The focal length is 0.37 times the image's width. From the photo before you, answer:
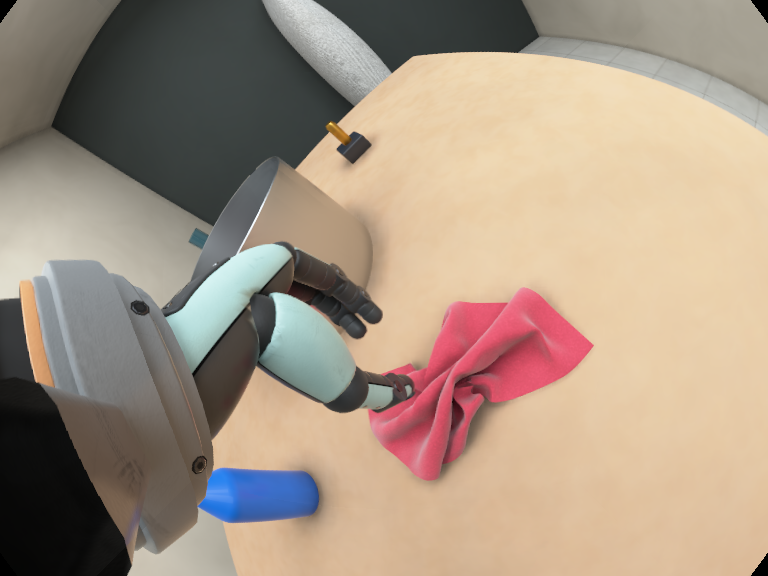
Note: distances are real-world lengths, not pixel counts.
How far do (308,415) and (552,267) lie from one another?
0.34 metres

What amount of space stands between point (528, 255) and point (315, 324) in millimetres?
233

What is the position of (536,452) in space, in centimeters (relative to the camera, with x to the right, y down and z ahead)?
(11.9, 12.9, 17.1)

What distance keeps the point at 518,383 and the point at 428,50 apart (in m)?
2.15

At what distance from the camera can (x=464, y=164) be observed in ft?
1.14

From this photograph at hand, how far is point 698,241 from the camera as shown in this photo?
0.429ft

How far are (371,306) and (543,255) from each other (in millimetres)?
178

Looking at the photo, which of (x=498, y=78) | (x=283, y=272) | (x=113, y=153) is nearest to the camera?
(x=283, y=272)

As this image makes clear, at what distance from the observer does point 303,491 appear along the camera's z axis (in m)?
0.26

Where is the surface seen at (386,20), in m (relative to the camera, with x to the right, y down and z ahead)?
(0.016, -1.722, 1.227)

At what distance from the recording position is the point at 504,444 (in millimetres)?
190

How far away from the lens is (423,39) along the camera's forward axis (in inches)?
54.54

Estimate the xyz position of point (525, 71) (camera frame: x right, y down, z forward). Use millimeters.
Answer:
(249, -380, 346)

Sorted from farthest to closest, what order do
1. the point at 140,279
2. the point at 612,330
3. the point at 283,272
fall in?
1. the point at 140,279
2. the point at 612,330
3. the point at 283,272

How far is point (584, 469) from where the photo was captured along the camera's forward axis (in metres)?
0.14

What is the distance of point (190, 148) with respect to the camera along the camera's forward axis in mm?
1304

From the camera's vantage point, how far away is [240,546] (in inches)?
12.27

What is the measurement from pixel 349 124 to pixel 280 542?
93.4 cm

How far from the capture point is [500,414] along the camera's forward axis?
0.670ft

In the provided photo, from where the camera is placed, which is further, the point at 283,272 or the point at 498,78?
the point at 498,78

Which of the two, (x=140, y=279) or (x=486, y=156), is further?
(x=140, y=279)

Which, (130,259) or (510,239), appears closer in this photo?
(510,239)

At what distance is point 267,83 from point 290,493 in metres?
1.88
